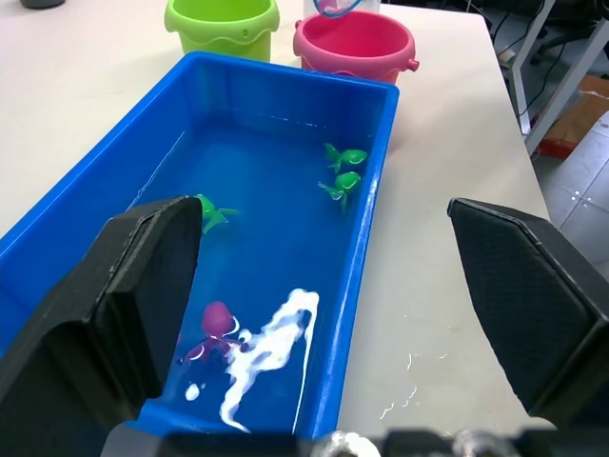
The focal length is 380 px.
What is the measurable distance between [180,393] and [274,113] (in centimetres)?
25.2

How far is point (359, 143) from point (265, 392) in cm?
23.1

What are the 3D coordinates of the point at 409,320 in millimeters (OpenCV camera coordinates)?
(74, 65, 256)

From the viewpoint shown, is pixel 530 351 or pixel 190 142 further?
pixel 190 142

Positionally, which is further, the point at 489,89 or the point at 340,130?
the point at 489,89

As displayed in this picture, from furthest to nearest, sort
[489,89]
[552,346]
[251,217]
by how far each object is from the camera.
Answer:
1. [489,89]
2. [251,217]
3. [552,346]

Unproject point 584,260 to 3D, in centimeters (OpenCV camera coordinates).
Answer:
(4.9, 0.6, 6.4)

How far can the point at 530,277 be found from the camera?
0.07 metres

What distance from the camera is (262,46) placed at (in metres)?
0.38

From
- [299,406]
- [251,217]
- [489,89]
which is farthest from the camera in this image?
[489,89]

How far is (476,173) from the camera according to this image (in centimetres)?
36.8

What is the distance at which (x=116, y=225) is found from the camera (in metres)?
0.07

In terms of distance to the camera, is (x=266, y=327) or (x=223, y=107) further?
(x=223, y=107)

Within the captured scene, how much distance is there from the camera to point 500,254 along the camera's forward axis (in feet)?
0.25

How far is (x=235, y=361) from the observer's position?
0.22 meters

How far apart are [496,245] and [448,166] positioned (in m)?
0.32

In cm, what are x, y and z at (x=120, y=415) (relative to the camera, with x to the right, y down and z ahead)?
(-3.2, 3.4, 6.6)

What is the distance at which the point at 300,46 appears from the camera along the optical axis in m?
0.34

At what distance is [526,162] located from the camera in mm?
384

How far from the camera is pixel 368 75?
0.33 metres

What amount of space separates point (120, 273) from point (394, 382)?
208 millimetres

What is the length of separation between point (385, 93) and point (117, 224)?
293 mm
